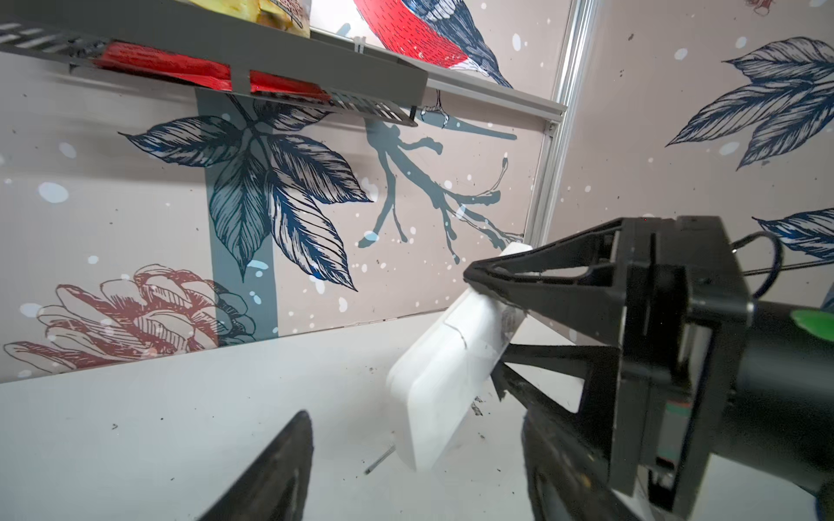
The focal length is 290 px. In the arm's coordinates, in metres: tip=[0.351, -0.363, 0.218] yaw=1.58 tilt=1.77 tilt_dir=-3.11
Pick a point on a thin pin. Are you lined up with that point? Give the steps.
Thin pin: at (379, 460)
Where the gripper would land if it went straight down: below the picture
Gap right in the picture ~ -0.010 m
Gap up in the picture ~ 0.166 m
Picture right, in the arm's axes = (cos(yaw), sin(yaw)) = (cos(1.58), sin(1.58)) = (-0.009, 1.000)
Picture up, in the arm's axes = (-sin(yaw), cos(yaw)) = (-1.000, -0.009)
Move = gap right * picture right + gap up * picture up = -0.010 * (-0.009, 1.000) + 0.166 * (-1.000, -0.009) = (-0.166, -0.011) m
Target = tip + move = (0.351, -0.363) + (-0.166, -0.011) = (0.185, -0.374) m
Distance to move = sqrt((-0.166)**2 + (-0.011)**2) = 0.166 m
Lined up (within 0.02 m)? 0.166 >= 0.02, so no
